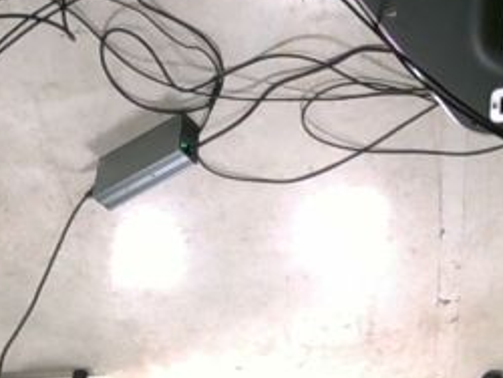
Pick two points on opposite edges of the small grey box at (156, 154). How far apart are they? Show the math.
Real size ~ 21.4 cm
Edge pixels: (94, 188), (198, 132)
Size in pixels = sqrt((198 - 94)**2 + (188 - 132)**2) = 118 px
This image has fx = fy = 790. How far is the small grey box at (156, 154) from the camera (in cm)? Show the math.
Distance from the camera = focal length * real size / size in pixels = 790 * 21.4 / 118 = 143.3 cm
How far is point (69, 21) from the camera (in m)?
1.274
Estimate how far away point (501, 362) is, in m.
2.005
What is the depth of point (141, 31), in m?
1.297
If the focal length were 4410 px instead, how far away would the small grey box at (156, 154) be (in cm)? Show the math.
Distance from the camera = focal length * real size / size in pixels = 4410 * 21.4 / 118 = 799.8 cm
